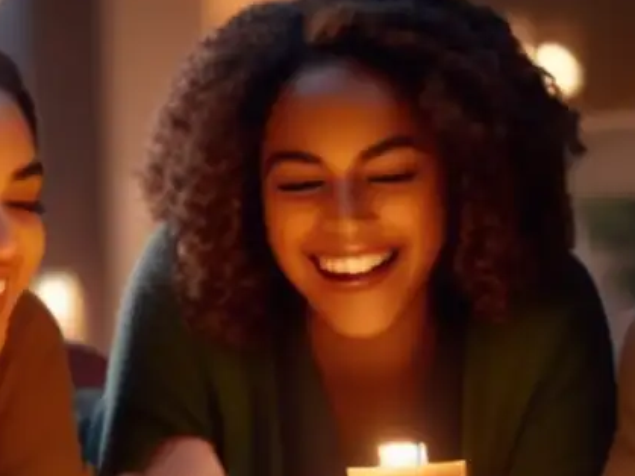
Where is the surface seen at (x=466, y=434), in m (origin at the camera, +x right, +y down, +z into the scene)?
(0.13, 0.17, 1.75)

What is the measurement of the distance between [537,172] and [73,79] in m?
2.57

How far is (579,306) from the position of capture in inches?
71.1

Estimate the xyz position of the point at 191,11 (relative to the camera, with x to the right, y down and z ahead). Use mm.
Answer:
(-237, -425, 3909)

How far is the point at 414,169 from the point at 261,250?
17cm

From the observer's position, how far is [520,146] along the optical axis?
181 centimetres

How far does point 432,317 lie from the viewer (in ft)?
5.97

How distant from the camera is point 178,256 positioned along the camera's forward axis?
1809mm

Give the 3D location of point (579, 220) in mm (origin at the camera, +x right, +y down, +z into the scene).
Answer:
(412, -27, 3251)

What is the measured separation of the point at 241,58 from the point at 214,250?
0.56ft

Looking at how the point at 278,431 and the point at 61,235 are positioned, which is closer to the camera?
the point at 278,431

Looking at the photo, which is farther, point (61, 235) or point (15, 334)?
point (61, 235)

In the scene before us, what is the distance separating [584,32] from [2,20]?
1.24 meters

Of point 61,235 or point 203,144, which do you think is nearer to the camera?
point 203,144

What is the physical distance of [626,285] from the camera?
3.09 meters

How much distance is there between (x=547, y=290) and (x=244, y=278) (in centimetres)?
26

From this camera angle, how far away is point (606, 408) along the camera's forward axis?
177cm

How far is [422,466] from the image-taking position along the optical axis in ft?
5.03

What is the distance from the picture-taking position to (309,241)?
1.70 metres

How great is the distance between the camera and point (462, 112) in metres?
1.74

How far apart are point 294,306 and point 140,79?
226 centimetres
